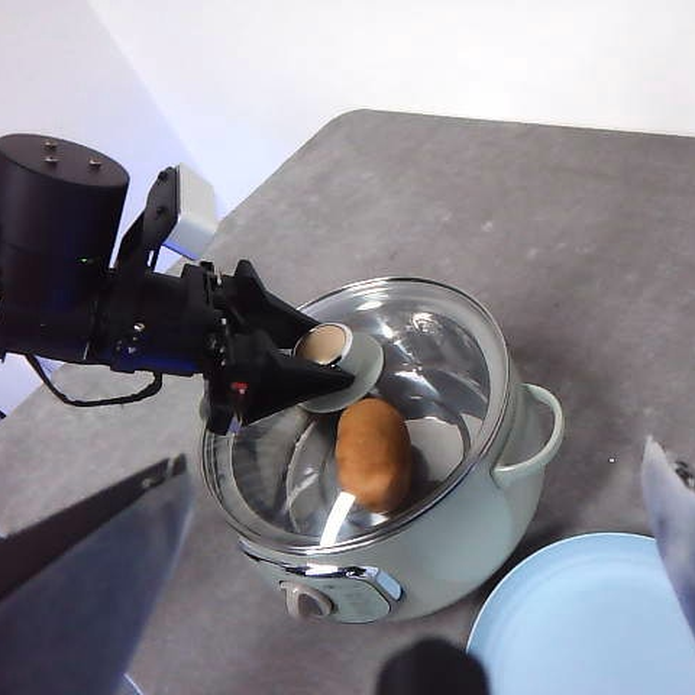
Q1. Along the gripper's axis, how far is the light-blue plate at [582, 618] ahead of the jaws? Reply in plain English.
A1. Close to 24.0 centimeters.

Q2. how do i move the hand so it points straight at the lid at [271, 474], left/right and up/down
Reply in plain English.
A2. The offset is 12.2 centimeters left and 21.6 centimeters down.

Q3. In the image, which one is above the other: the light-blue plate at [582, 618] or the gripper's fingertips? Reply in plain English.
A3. In the image, the gripper's fingertips are above the light-blue plate at [582, 618].

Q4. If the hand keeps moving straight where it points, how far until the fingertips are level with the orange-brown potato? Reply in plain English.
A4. Around 30.6 centimeters to go.

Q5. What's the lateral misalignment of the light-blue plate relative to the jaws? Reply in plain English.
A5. Estimate: 11.2 centimeters right.

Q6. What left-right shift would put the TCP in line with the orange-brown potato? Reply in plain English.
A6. 3.5 centimeters left to line up with the orange-brown potato.

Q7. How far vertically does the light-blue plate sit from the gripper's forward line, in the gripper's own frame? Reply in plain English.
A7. Estimate: 27.0 centimeters down.

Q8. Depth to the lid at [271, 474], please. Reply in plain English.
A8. Somewhere near 52.8 centimeters.

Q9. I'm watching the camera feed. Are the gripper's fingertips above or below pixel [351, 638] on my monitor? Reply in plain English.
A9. In the photo, the gripper's fingertips are above pixel [351, 638].

